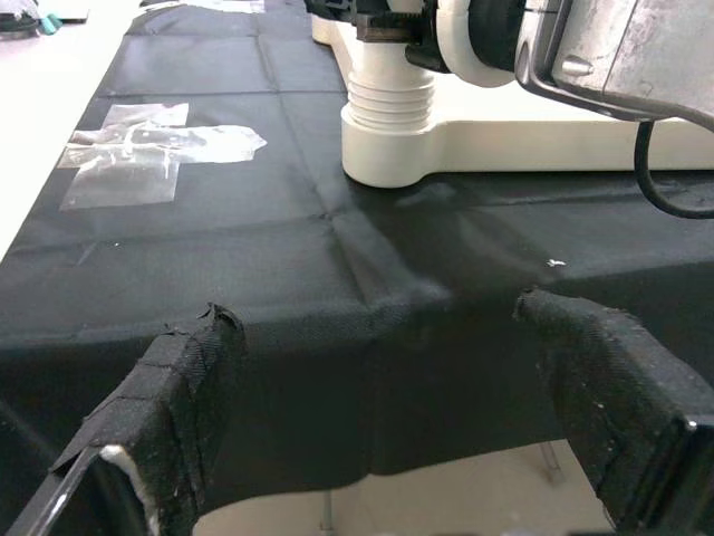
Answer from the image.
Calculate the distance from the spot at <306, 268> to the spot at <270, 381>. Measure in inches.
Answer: 2
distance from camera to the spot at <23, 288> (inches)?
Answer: 8
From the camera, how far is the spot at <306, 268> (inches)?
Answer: 9
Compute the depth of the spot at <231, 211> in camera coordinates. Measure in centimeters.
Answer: 25
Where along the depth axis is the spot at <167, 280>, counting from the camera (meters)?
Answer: 0.21
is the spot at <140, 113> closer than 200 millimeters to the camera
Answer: Nope.
